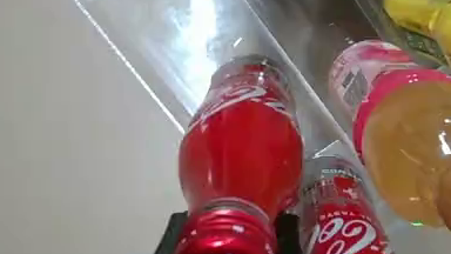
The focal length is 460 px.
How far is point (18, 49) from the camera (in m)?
0.44
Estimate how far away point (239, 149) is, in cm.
16.1
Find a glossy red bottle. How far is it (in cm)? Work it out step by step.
Location: (241, 148)
Endpoints: (183, 188), (292, 196)
Apparent size = √((292 − 183)² + (196 − 188)²) = 109 px
True size ≈ 3.9 cm
Distance from the camera = focal length × true size ÷ apparent size = 460 × 3.9 ÷ 109 = 16.5 cm
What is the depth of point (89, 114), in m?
0.46
